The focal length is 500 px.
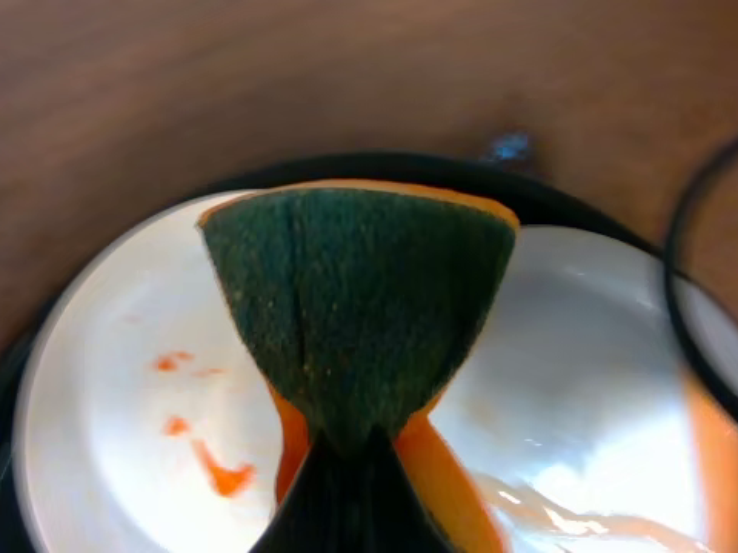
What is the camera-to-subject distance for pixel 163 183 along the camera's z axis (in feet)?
0.84

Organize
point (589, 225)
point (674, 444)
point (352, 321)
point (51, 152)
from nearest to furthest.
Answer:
point (352, 321), point (674, 444), point (589, 225), point (51, 152)

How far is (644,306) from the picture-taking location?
0.21m

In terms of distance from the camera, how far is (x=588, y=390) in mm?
207

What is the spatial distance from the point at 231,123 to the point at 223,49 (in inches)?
2.00

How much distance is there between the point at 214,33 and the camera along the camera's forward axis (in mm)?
288

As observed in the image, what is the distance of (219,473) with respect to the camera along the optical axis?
0.676 ft

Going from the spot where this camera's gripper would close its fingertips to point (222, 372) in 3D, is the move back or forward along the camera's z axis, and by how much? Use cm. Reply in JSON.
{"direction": "forward", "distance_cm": 12.3}

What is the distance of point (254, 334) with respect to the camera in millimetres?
90

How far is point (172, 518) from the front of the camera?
7.90 inches

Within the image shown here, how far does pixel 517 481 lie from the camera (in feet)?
0.66

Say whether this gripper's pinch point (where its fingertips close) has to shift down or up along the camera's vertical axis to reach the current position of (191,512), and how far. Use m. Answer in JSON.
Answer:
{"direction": "down", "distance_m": 0.063}

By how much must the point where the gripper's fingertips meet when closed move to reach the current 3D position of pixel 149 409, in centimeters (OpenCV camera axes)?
(-9.2, 2.4, 11.8)

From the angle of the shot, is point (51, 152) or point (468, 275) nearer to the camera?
point (468, 275)

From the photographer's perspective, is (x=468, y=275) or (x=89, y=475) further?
(x=89, y=475)

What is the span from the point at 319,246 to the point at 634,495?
0.18 meters

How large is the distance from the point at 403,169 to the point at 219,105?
114mm

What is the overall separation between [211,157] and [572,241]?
7.22 inches

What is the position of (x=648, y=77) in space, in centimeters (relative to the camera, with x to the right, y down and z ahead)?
(15.4, -11.0, 27.7)

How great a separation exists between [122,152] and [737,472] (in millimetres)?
318

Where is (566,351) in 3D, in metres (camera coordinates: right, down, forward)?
(0.083, 0.031, 0.211)

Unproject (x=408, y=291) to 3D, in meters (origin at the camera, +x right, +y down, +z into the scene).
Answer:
(0.007, 0.003, 0.089)

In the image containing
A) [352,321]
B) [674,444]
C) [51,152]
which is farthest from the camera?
[51,152]

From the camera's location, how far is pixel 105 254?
217mm

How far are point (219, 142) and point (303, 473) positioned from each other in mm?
228

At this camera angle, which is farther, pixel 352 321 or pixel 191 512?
pixel 191 512

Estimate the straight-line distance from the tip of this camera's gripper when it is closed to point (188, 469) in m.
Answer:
0.14
